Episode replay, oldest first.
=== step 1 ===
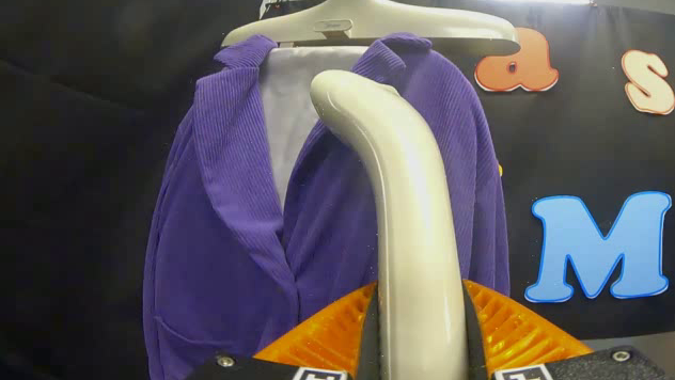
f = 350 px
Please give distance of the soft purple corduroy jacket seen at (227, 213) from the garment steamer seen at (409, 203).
7.9 inches
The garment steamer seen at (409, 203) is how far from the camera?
5.1 inches
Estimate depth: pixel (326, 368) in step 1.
3.4 inches
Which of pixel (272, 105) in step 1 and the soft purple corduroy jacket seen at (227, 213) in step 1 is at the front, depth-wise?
the soft purple corduroy jacket seen at (227, 213) in step 1
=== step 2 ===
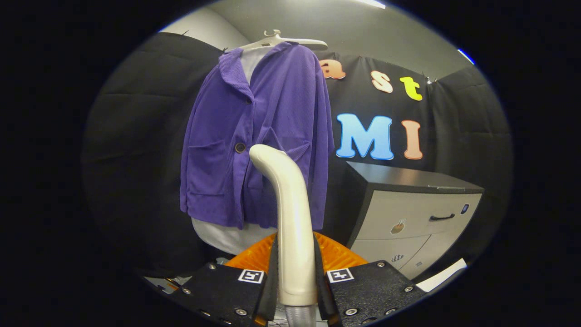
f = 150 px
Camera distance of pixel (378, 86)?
29.7 inches
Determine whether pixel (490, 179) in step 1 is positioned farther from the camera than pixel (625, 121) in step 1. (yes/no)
no
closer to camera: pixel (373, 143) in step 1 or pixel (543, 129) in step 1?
pixel (373, 143) in step 1
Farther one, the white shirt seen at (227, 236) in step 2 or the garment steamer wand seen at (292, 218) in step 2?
the white shirt
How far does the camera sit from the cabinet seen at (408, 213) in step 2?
9.4 inches
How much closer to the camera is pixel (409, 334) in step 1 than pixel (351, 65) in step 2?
26.8 inches
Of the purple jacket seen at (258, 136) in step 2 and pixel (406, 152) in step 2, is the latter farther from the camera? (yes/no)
yes
